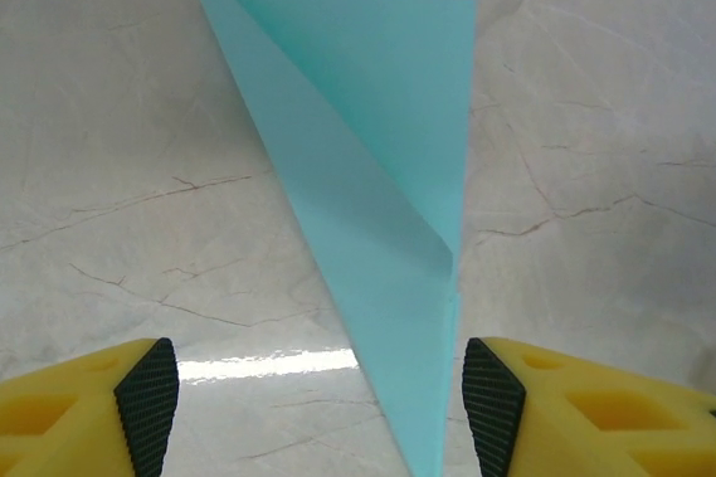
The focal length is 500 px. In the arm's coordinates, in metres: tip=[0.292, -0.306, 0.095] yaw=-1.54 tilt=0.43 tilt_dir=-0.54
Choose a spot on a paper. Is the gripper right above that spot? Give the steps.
Paper: pixel (354, 77)
Going straight down, the gripper lands at: (262, 261)
Error right in the image ≈ 0.031 m
Error up in the image ≈ 0.062 m
Image right, in the arm's axes = (cos(yaw), sin(yaw)) = (cos(-1.54), sin(-1.54)) = (0.031, -1.000)
Image up, in the arm's axes = (-sin(yaw), cos(yaw)) = (1.000, 0.031)
Move = error right × image right + error up × image up = 0.031 × (0.031, -1.000) + 0.062 × (1.000, 0.031) = (0.063, -0.029) m
New position = tip + move = (0.292, -0.306) + (0.063, -0.029) = (0.355, -0.335) m
Length of the move = √(0.063² + (-0.029)²) = 0.069 m
Lined up (within 0.02 m)? 0.069 ≥ 0.02, so no
